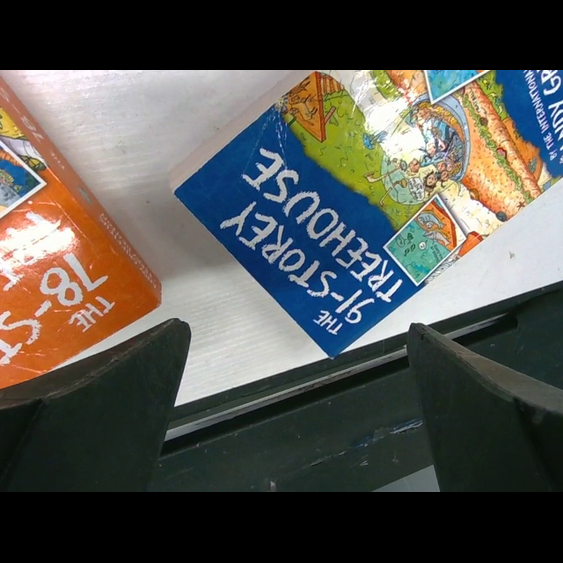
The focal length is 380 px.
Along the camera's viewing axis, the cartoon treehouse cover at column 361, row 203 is 17.7 cm out.
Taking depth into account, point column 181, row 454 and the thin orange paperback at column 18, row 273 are 15.6 cm apart.
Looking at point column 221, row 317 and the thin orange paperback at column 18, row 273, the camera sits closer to the thin orange paperback at column 18, row 273.
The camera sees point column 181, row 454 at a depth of 25.1 cm.
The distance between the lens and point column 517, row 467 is 6.6 cm.
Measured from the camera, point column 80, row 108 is 15.5 cm away.
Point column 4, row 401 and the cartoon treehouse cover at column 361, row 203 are 14.9 cm apart.
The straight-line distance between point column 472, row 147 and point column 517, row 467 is 16.0 cm.
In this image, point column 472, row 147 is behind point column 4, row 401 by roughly 10.6 cm.
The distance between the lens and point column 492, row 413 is 7.6 cm.
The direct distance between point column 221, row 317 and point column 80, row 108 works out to 11.6 cm.
